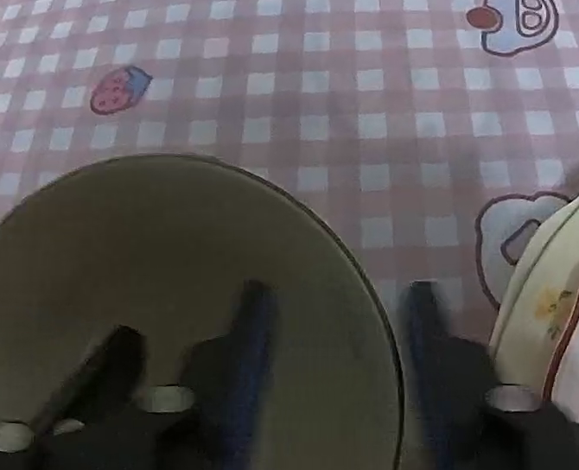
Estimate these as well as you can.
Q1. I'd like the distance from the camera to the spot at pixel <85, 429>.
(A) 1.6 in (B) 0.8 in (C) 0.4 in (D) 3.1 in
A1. D

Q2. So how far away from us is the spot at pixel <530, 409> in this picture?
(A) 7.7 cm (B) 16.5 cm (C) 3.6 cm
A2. A

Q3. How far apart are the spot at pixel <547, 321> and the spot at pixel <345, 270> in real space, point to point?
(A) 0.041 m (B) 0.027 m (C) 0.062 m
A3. C

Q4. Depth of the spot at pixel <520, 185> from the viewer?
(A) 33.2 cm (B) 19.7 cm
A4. B

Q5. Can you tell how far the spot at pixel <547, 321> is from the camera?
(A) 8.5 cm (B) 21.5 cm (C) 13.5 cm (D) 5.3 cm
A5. C

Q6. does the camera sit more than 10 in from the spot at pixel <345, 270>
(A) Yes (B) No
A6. B

